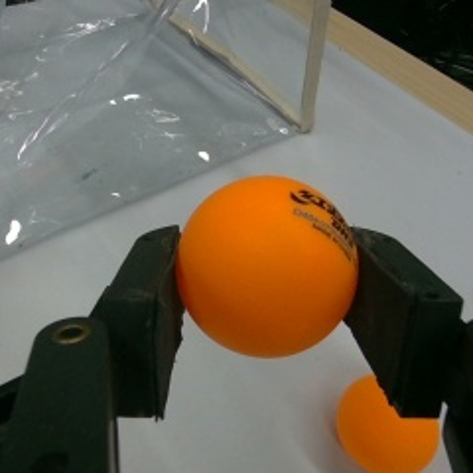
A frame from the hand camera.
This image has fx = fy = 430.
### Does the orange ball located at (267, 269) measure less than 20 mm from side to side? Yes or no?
No.

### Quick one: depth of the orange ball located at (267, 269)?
66 mm.

